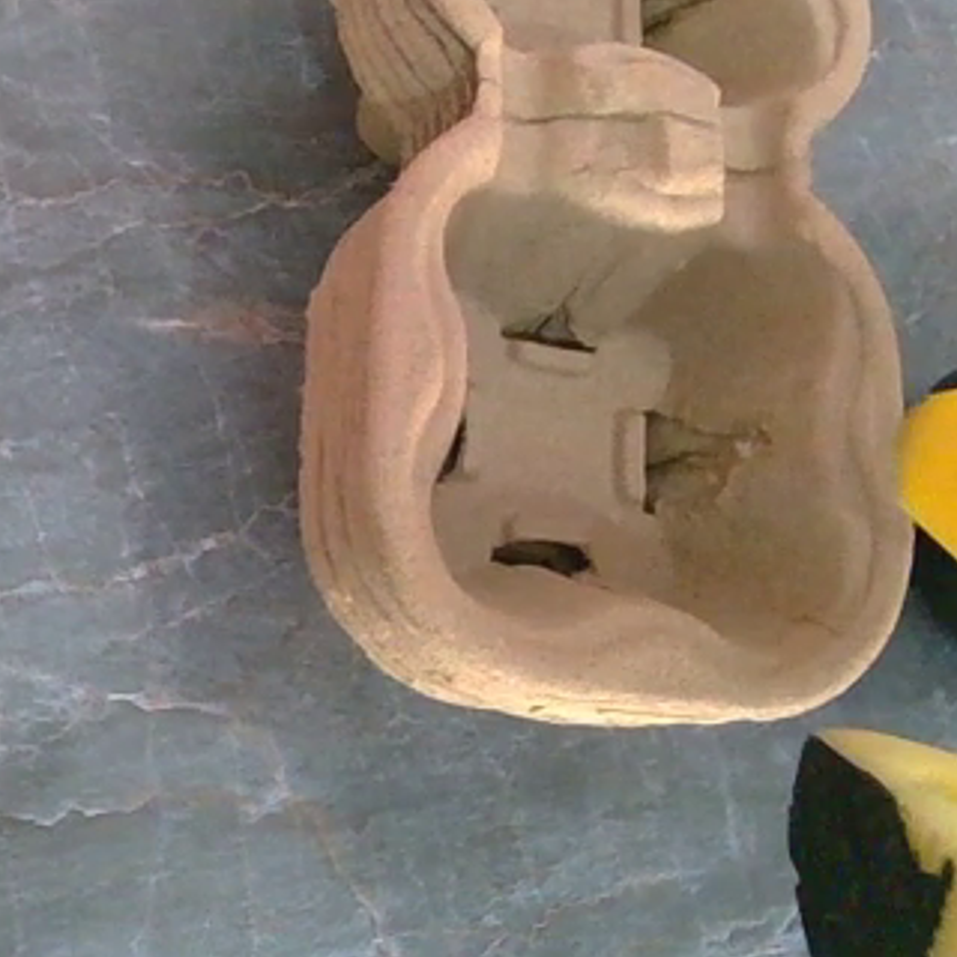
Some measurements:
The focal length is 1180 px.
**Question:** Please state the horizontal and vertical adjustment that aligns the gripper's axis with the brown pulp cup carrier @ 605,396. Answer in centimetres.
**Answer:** 5.7 cm to the right; 4.4 cm down

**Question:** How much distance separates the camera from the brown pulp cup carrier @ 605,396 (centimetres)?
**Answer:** 25.0 cm

